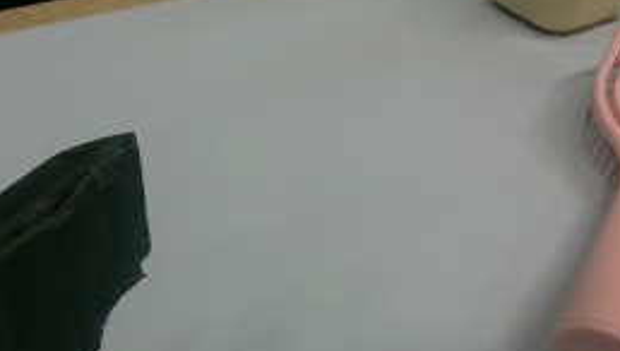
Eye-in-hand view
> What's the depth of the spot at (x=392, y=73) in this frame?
12.4 in.
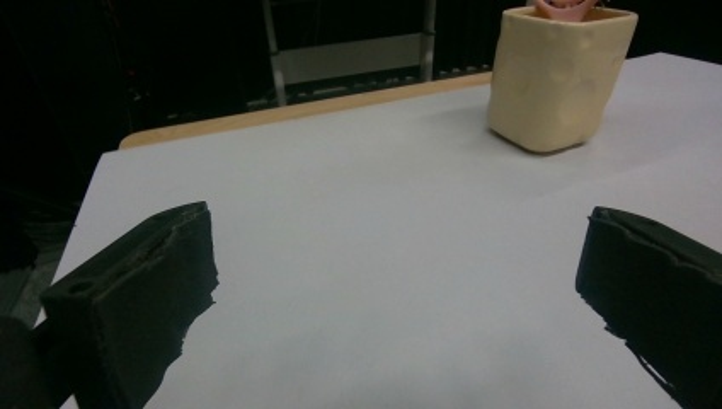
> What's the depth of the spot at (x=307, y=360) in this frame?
7.2 in.
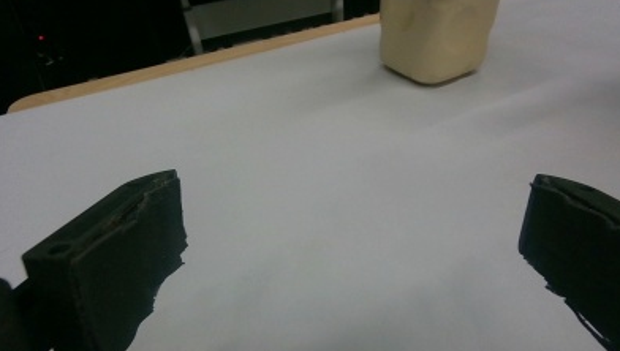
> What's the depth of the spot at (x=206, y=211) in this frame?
8.6 in.
